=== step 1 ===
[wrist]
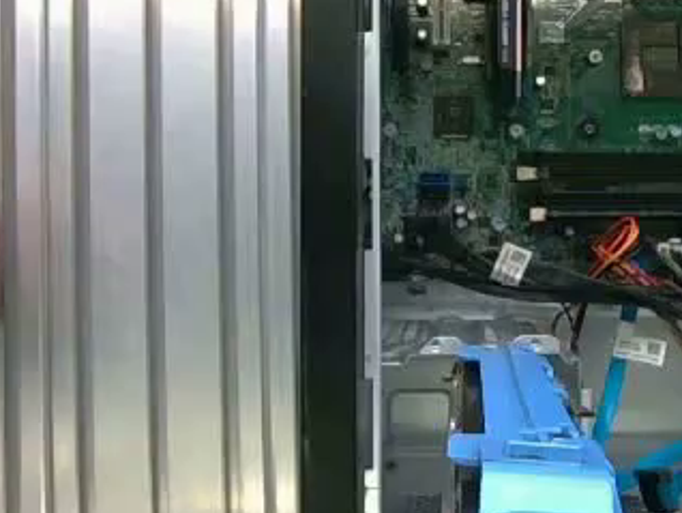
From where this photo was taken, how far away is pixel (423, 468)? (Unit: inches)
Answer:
18.3
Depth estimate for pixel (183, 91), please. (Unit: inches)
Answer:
18.9
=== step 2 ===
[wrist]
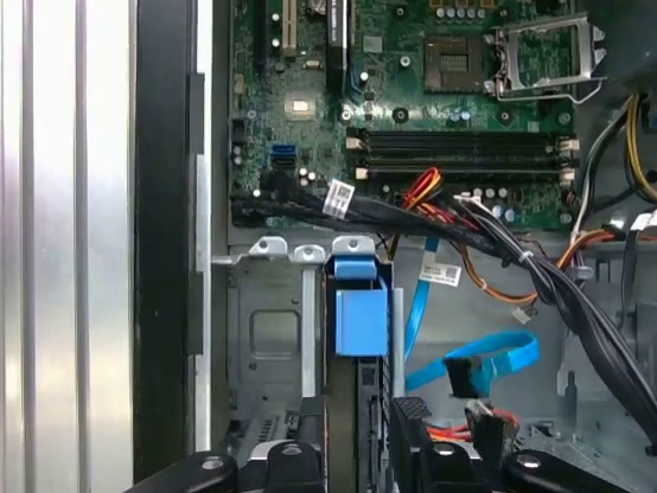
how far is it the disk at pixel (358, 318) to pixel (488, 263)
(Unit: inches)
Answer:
7.4
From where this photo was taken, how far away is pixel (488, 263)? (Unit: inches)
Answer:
13.6
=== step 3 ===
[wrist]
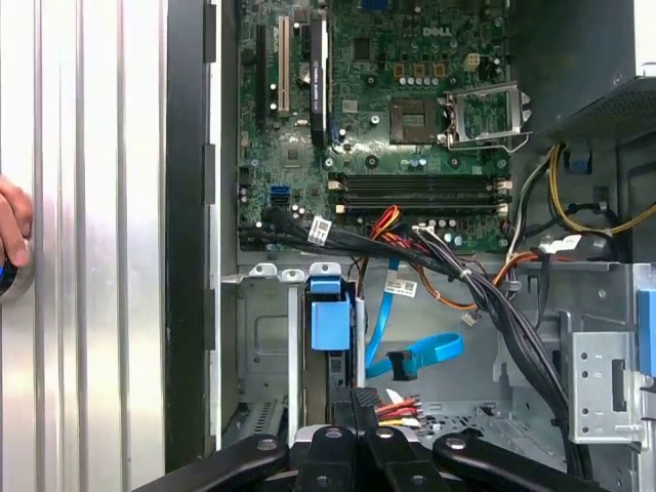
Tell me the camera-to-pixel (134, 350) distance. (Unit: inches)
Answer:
15.0
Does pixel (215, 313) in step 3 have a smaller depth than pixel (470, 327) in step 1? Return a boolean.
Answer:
True
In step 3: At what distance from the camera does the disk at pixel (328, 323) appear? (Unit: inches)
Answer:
8.8
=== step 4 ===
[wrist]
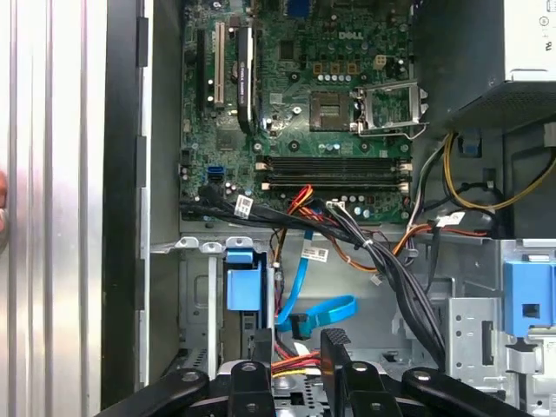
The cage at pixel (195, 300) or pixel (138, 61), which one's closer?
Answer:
pixel (138, 61)
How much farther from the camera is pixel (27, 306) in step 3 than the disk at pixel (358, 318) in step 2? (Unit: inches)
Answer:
7.5
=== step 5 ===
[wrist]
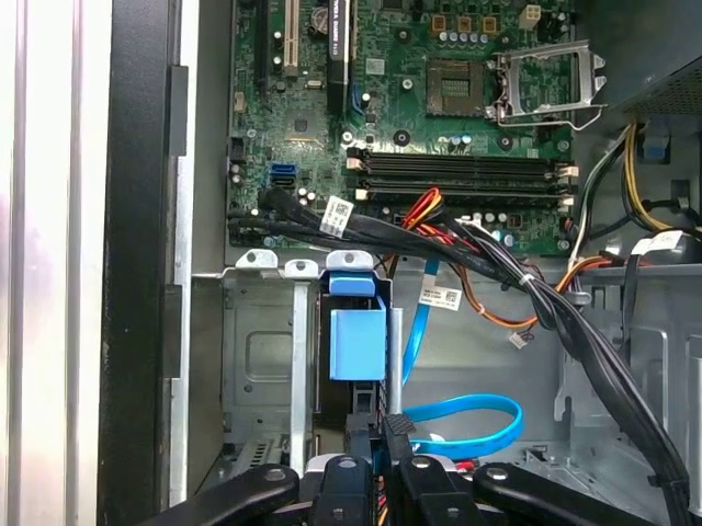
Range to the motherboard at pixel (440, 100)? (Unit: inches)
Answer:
12.2
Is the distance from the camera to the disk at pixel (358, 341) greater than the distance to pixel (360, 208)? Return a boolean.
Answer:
False
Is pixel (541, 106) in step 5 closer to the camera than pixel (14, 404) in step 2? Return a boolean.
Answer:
True
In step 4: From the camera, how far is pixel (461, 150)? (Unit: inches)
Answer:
14.9
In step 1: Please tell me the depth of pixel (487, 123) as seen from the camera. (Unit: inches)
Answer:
17.4
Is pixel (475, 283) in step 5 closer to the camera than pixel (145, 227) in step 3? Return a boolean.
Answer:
True
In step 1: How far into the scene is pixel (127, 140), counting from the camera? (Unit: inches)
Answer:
19.0
